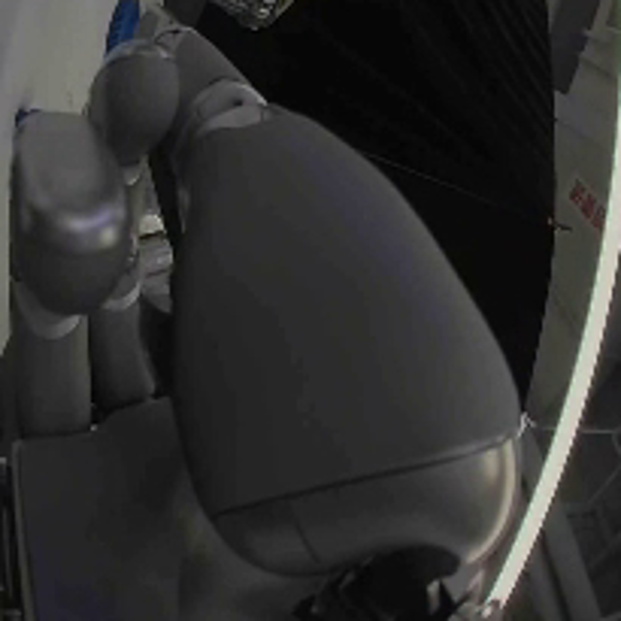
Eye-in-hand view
**Question:** The spot at (298,25) or the spot at (561,159): which one is nearer the camera?
[1] the spot at (561,159)
[2] the spot at (298,25)
**Answer:** 2

**Question:** How far is the spot at (407,137) away from the spot at (519,313)?
[1] 0.544 meters
[2] 0.918 meters
**Answer:** 1

**Question:** Along the viewing direction, how far away is the spot at (564,380)?
[1] 4.761 meters
[2] 2.528 meters
[3] 8.969 meters
**Answer:** 2

**Question:** For this image, is the camera closer to the spot at (537,231) or not, when compared with the spot at (374,137)?
[1] No
[2] Yes
**Answer:** 1

**Question:** How far off is the spot at (519,313) from whoever took this picture?
[1] 0.835 meters
[2] 1.186 meters
[3] 0.588 meters
[4] 1.684 meters
**Answer:** 2

